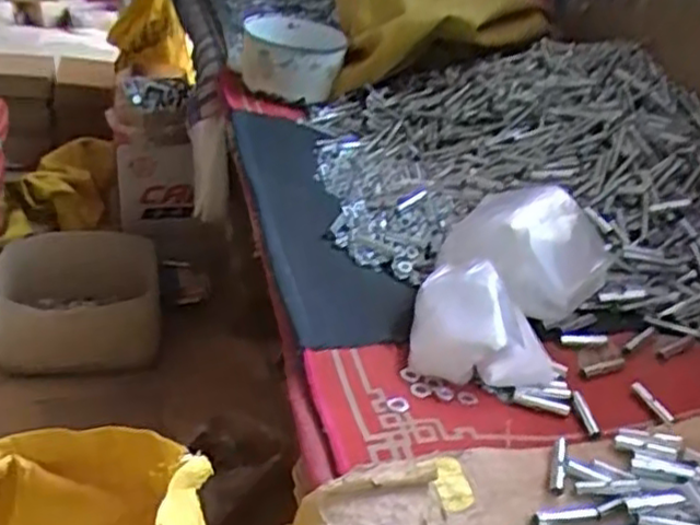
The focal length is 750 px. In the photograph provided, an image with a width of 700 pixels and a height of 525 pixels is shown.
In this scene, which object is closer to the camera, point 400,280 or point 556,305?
point 556,305

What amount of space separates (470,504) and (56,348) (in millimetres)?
909

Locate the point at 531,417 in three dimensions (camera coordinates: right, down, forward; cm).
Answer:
(13.6, 11.6, 56.1)

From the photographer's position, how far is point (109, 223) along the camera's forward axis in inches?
56.30

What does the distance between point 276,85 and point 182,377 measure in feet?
1.928

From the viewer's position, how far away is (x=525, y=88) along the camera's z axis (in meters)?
0.866

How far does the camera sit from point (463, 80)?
0.922m

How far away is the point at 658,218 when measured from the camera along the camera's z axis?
0.744 meters

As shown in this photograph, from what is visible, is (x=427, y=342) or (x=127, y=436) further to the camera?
(x=427, y=342)

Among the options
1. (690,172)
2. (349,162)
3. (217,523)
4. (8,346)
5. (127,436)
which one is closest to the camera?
(127,436)

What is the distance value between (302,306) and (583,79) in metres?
0.463

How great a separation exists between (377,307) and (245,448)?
1.627ft

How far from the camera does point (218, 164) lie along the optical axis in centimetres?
100.3

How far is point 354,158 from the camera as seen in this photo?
0.890 m

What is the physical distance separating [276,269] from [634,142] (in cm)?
40.5

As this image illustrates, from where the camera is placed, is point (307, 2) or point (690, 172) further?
point (307, 2)

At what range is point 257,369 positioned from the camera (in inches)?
50.38

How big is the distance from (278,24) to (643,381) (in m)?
0.645

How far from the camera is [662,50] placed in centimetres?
86.3

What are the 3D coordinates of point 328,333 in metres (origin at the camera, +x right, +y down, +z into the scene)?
(-0.017, 0.057, 0.606)

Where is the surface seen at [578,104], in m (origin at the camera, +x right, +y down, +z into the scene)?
(0.254, -0.176, 0.834)

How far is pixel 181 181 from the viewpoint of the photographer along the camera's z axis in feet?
4.673

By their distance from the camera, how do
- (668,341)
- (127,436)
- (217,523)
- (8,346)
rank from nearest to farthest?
(127,436), (668,341), (217,523), (8,346)
